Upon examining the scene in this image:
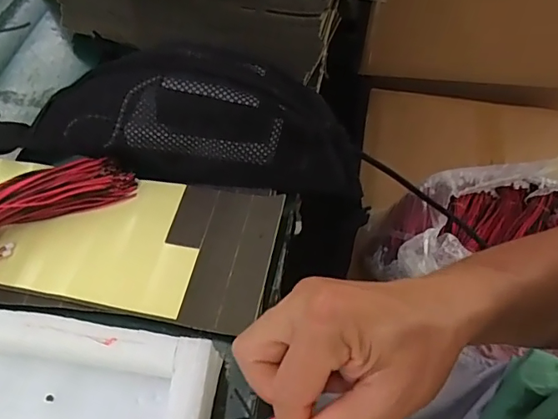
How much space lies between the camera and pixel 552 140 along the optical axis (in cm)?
99.5

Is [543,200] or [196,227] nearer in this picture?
[196,227]

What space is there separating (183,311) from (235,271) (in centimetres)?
4.9

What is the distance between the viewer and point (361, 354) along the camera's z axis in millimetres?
221

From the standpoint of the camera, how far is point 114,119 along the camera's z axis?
1.398 ft

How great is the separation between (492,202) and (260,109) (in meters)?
0.48

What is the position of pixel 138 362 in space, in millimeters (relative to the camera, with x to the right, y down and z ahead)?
(-89, 98, 311)

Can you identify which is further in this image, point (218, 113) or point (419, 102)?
point (419, 102)

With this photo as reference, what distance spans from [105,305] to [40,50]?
0.34m

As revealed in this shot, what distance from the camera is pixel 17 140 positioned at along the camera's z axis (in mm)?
419

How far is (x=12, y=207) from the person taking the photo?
38.3cm

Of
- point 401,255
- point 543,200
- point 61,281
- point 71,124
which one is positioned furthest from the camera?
point 543,200

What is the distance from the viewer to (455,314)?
0.814 ft

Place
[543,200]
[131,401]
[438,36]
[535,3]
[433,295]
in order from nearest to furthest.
[433,295] → [131,401] → [543,200] → [535,3] → [438,36]

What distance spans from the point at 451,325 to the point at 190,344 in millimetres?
158

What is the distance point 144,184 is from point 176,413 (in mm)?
208

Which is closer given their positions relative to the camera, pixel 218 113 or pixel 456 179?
pixel 218 113

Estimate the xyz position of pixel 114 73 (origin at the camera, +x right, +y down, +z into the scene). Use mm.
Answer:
(-136, -112, 402)

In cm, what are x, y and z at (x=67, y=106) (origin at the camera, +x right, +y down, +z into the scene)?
(-18.0, -8.8, 41.2)

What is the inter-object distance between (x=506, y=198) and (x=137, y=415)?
61.7 cm

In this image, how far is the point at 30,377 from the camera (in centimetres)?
32.1

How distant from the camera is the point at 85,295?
368mm

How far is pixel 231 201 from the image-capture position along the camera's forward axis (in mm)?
417
